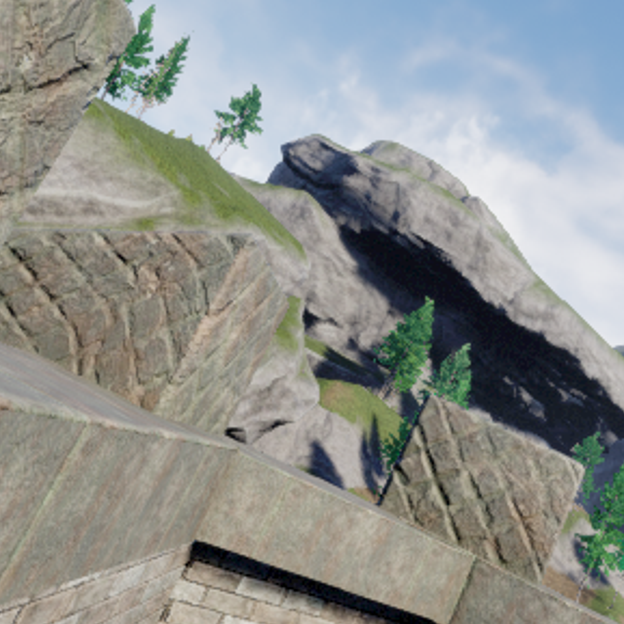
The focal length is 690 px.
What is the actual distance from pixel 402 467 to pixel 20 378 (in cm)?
402

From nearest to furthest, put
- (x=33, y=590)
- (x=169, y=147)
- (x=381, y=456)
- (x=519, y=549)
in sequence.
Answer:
(x=33, y=590)
(x=519, y=549)
(x=169, y=147)
(x=381, y=456)

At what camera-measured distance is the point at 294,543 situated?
4.11 m

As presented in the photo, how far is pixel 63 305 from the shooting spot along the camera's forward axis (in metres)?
3.44

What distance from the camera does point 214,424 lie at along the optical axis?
424 cm

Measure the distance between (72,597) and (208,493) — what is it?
1.18 m

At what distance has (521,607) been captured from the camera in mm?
4924

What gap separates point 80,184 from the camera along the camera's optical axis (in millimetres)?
37131

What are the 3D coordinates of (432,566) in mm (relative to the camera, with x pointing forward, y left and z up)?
(4814, -845, -1751)

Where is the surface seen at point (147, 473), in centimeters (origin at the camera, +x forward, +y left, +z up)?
(256, 59, -58)

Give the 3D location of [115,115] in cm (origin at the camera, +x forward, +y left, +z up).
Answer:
(4349, 1227, 1243)

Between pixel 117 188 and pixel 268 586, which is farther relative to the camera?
pixel 117 188

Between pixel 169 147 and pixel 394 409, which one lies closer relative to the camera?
pixel 169 147

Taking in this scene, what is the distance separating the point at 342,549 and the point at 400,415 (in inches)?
3003

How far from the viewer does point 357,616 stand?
189 inches

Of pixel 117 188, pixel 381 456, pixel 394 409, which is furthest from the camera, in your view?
pixel 394 409

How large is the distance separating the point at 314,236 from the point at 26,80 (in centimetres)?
7863

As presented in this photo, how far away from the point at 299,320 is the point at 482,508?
57.0m

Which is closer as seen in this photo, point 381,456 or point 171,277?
point 171,277

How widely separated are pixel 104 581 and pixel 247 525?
50.6 inches

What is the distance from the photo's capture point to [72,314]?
3.43m

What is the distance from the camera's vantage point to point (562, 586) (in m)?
70.8

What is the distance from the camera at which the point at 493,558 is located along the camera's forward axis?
535 centimetres
